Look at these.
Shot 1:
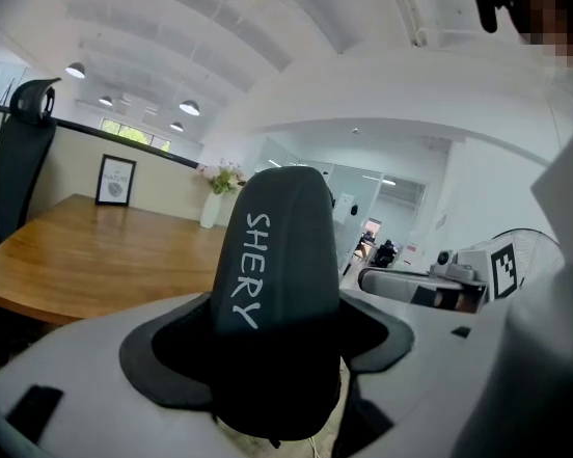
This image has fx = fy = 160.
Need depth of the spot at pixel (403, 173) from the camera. About 9 feet.
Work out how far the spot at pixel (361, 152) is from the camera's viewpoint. Somewhere near 10 feet.
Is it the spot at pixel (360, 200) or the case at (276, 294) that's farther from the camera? The farther one is the spot at pixel (360, 200).
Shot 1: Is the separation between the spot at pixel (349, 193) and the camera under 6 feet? no
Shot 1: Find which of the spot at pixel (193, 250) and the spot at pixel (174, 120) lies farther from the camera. The spot at pixel (174, 120) is farther.
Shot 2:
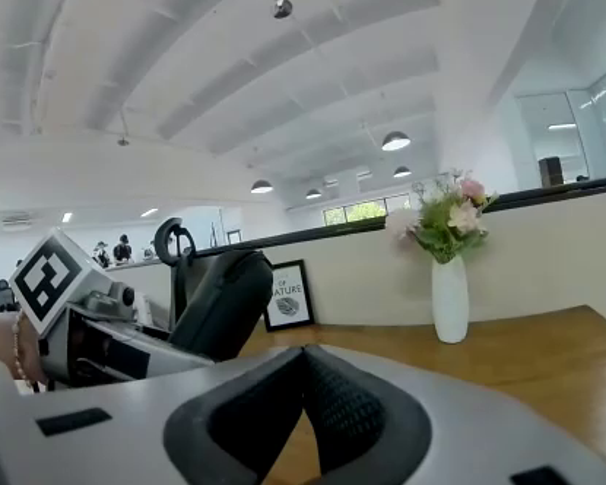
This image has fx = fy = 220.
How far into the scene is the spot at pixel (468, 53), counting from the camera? 6 feet.
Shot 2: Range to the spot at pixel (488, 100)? About 6 feet.
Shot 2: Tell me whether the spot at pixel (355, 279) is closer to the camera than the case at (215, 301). no
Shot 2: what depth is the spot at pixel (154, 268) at That's 4 feet.
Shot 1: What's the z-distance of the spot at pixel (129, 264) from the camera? It's roughly 1 foot from the lens.
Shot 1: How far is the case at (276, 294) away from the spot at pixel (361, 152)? About 13 feet apart.
